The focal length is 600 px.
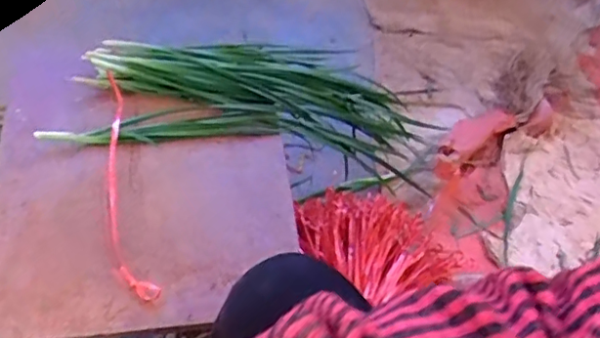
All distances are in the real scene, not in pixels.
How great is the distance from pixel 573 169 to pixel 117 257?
1222 millimetres

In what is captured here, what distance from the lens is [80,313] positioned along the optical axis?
1.821 ft

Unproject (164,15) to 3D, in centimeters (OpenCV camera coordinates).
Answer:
(-33.2, -37.8, 146.7)

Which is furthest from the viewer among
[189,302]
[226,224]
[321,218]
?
[321,218]

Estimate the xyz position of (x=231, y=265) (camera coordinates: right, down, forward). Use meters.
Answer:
(-0.072, 0.100, 0.622)

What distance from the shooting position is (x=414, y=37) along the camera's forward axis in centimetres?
171.9

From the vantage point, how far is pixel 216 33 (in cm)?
152.8

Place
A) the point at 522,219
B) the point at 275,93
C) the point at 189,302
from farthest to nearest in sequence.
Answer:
1. the point at 522,219
2. the point at 275,93
3. the point at 189,302

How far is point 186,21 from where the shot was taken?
151.2 centimetres

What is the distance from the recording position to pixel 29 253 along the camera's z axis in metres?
0.60

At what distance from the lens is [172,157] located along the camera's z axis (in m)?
0.71

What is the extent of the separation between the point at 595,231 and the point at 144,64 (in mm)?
996

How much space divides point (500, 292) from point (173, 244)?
416 millimetres

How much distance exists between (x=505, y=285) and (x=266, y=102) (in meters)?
0.57

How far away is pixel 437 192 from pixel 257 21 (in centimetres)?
71.1

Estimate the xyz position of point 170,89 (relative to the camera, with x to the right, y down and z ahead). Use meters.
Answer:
(-0.171, -0.105, 0.787)

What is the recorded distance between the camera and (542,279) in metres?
0.28

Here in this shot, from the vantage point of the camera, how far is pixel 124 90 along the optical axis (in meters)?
0.78

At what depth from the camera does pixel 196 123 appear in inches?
29.60

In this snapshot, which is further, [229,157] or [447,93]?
[447,93]

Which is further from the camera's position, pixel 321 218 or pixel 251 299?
pixel 321 218

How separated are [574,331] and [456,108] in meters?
1.37

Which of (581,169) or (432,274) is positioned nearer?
(432,274)
